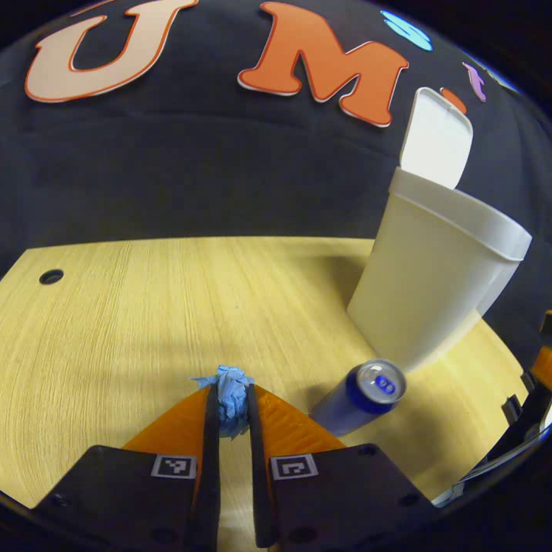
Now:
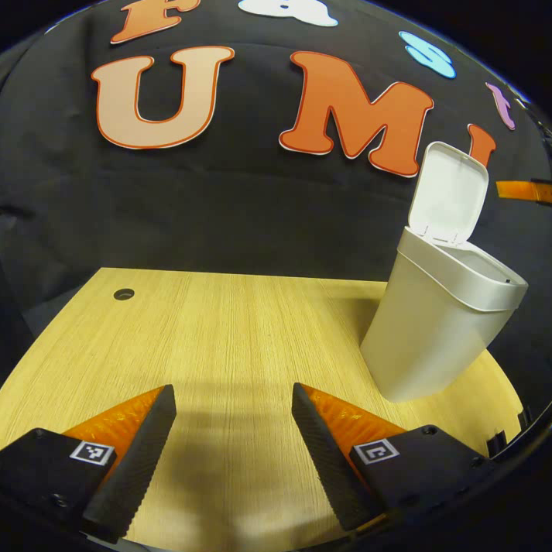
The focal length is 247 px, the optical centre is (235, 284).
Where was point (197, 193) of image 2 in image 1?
[134, 143]
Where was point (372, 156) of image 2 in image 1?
[343, 101]
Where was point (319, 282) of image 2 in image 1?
[282, 241]
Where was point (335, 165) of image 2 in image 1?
[302, 108]
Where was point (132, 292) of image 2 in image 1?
[60, 273]
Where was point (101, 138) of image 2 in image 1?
[26, 98]
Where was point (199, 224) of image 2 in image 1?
[137, 181]
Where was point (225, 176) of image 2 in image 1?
[169, 121]
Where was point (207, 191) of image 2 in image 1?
[147, 140]
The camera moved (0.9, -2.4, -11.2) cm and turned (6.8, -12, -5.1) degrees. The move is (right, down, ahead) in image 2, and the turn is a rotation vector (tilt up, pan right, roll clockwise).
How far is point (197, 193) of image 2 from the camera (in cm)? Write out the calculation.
Same point in image 1: (134, 143)
Lens distortion: too large to triangulate
Depth ≈ 54.8 cm
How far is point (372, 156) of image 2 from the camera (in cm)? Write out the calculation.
Same point in image 1: (343, 101)
Lens distortion: too large to triangulate
Depth ≈ 43.7 cm
